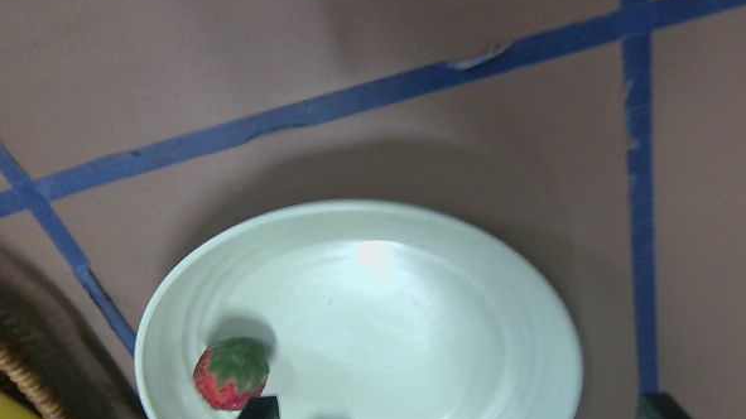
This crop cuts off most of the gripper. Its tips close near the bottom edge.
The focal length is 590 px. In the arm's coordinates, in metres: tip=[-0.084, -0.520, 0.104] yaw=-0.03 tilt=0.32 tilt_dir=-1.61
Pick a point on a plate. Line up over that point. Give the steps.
Plate: at (424, 343)
Going straight down, the gripper lands at: (446, 250)
Offset right in the picture ≈ -0.009 m
Offset up in the picture ≈ -0.055 m
Picture right, in the arm's axes = (cos(yaw), sin(yaw)) = (cos(-0.03), sin(-0.03)) = (1.000, -0.030)
Picture up, in the arm's axes = (-sin(yaw), cos(yaw)) = (0.030, 1.000)
Move = offset right · picture right + offset up · picture up = -0.009 · (1.000, -0.030) + (-0.055) · (0.030, 1.000) = (-0.011, -0.055) m
Goal = tip + move = (-0.084, -0.520) + (-0.011, -0.055) = (-0.095, -0.575) m
Distance to move = √((-0.011)² + (-0.055)²) = 0.056 m
Lined up before the move (within 0.02 m)? 0.056 ≥ 0.02, so no
